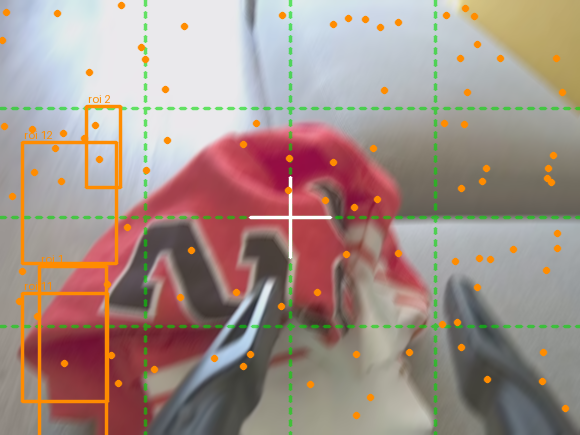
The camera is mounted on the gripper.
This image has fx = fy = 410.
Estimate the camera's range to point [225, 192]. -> Somewhere near 17.4 cm.
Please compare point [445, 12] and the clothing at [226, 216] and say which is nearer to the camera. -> The closer one is the clothing at [226, 216].
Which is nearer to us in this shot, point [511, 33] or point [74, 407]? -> point [74, 407]
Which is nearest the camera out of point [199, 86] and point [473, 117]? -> Pretty sure it's point [473, 117].
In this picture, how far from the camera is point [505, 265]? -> 37.5 cm from the camera.
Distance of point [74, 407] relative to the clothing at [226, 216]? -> Estimated: 11.7 cm.
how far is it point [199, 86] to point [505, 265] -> 118.0 cm
